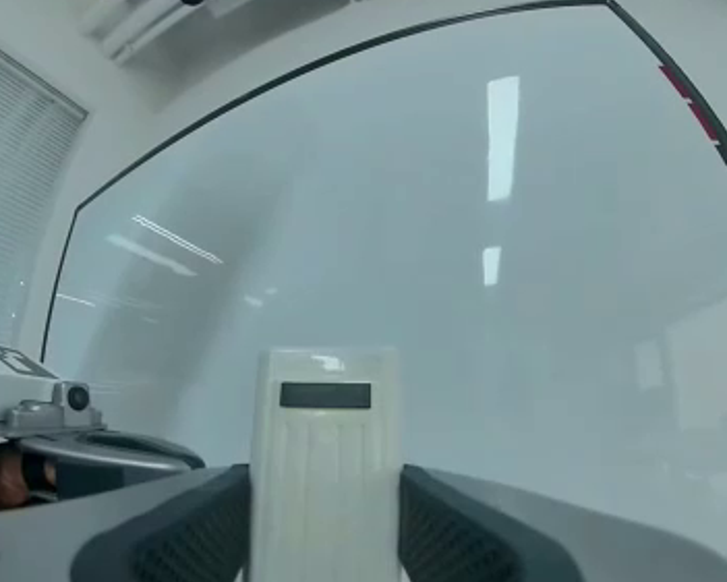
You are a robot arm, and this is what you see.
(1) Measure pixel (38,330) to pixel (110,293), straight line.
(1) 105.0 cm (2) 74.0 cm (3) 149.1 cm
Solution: 2
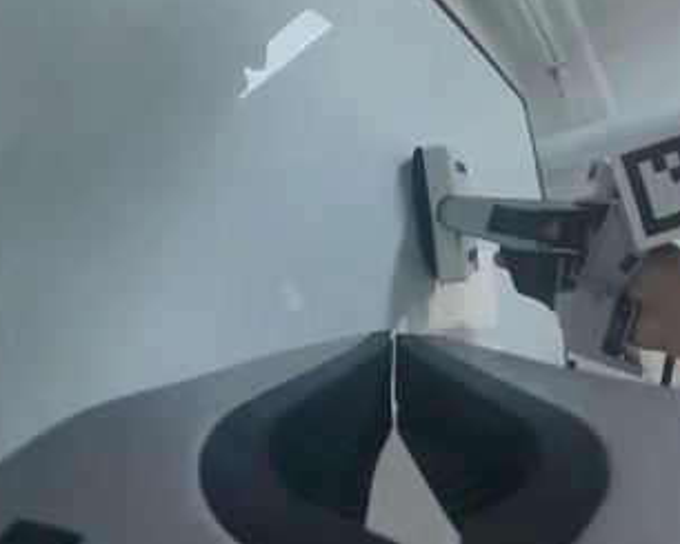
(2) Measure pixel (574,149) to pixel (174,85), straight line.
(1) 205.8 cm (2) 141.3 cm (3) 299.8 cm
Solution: 1
